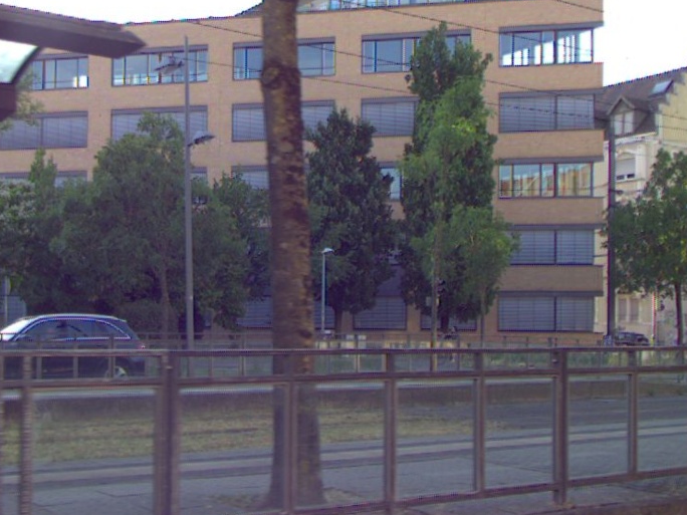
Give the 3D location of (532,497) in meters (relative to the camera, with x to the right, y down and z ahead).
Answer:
(1.17, 1.47, 6.44)

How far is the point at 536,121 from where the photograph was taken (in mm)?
56366

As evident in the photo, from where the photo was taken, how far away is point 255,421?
1350 centimetres

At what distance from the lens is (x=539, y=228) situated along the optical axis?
5606 cm

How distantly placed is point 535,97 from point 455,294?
13.2 m

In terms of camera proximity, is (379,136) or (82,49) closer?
(82,49)

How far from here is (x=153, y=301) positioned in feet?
127

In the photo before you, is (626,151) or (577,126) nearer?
(577,126)

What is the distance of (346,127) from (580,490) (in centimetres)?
4287

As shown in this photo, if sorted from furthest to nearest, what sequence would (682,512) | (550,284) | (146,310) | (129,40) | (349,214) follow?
(550,284)
(349,214)
(146,310)
(682,512)
(129,40)

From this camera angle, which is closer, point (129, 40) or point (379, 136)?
point (129, 40)

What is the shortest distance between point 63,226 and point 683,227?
1069 inches

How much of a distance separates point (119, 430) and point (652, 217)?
121 feet

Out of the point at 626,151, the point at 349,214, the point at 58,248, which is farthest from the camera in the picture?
the point at 626,151

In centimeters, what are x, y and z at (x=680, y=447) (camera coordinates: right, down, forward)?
(289, 161, 910)

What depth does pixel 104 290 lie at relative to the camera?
38.5 m

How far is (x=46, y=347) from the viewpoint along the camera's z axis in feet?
14.1

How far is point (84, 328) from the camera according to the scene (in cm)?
1965

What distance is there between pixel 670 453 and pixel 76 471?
5033 millimetres

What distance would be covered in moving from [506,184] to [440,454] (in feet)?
161

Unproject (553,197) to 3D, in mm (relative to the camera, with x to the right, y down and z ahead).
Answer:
(11128, -3055, 56019)

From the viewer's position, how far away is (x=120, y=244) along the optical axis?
2928 centimetres

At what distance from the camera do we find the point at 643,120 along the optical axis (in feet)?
262
